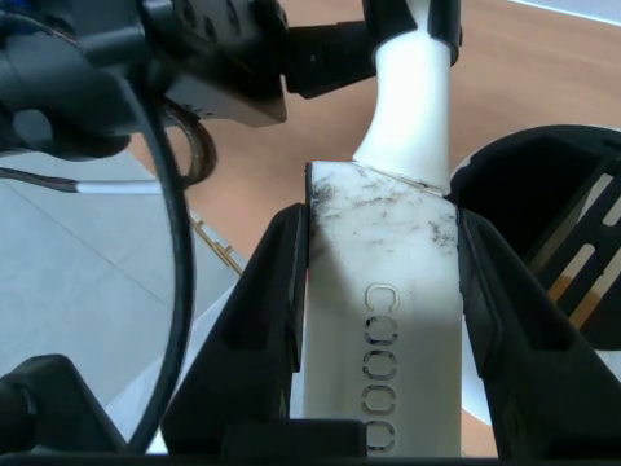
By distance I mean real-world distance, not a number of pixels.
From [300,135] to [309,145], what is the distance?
32mm

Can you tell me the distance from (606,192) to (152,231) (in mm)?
1055

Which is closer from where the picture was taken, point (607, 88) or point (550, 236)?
point (550, 236)

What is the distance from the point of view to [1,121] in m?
0.19

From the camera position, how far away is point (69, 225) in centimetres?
101.8

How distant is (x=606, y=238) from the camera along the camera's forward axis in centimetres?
20.9

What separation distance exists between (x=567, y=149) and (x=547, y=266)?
8.1 cm

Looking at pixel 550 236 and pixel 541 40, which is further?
pixel 541 40

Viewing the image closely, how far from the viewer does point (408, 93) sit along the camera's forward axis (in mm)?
146

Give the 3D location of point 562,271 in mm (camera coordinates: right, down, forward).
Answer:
(130, 20, 207)

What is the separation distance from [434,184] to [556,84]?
1.850ft

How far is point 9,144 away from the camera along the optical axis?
0.20 m

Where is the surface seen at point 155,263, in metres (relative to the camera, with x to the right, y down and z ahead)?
(-0.408, 0.081, 1.170)

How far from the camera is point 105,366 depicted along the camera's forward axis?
127.2cm

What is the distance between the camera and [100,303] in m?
1.15

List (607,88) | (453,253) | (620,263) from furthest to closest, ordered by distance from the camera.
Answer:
(607,88)
(620,263)
(453,253)

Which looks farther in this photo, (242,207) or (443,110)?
(242,207)

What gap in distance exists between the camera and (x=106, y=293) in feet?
3.77

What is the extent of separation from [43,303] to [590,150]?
1.18 meters

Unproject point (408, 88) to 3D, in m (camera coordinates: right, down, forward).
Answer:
(0.035, -0.051, 0.147)

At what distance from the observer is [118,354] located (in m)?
1.27

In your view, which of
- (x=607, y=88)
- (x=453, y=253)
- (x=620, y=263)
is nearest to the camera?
(x=453, y=253)

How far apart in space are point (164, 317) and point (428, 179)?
128.1cm
